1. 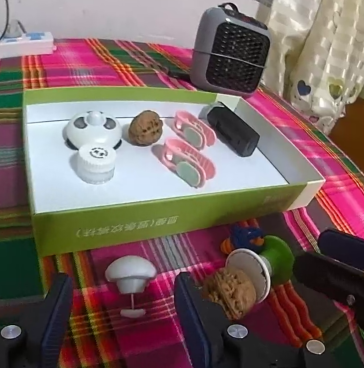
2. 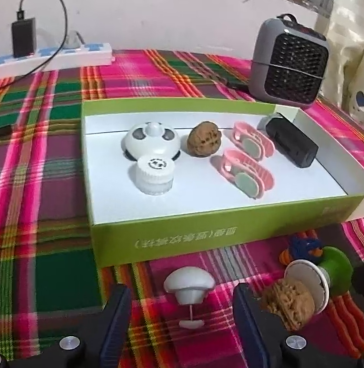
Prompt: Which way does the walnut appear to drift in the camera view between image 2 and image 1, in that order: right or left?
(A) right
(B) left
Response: B

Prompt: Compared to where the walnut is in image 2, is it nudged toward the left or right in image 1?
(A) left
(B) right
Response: A

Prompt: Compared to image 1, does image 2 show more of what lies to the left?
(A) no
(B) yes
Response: B

